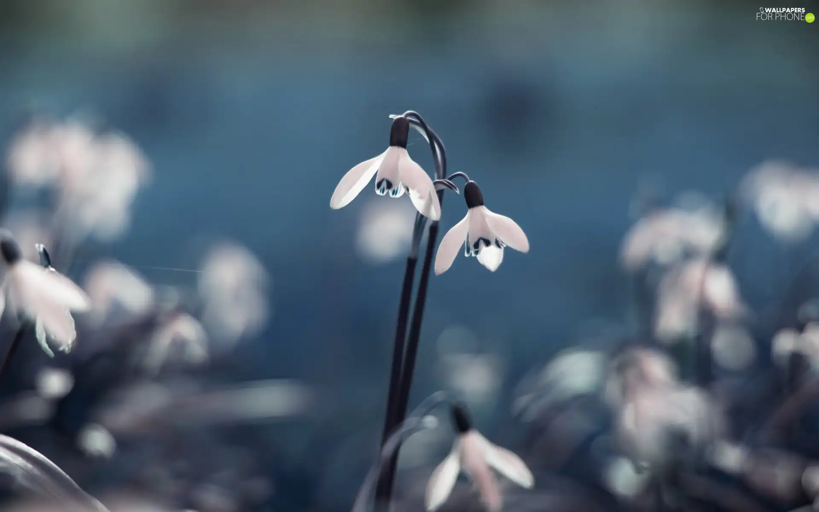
how far away is the white snowdrop petal at column 49, row 286 from the camera in this shot 17.2cm
I need the width of the drooping white flower at column 391, row 176. 2.2cm
What's the z-distance of the drooping white flower at column 391, row 176 from the camera? 18.4cm
The length of the white snowdrop petal at column 49, row 286 is what? 2.0cm
